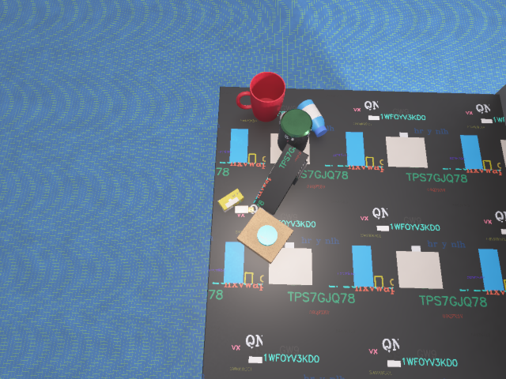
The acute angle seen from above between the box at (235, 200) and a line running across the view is 35°.
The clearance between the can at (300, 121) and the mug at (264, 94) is 0.03 m.
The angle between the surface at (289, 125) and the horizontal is 0°.
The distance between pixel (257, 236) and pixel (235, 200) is 0.10 m.
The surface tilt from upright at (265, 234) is 90°.
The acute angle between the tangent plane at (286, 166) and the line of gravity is 60°.
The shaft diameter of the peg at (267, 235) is 0.05 m.
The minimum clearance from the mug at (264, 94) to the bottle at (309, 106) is 0.04 m.
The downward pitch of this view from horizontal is 71°.
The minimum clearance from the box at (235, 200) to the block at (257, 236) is 0.04 m.
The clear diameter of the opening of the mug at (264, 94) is 0.08 m.
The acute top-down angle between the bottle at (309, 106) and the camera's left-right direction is 63°.
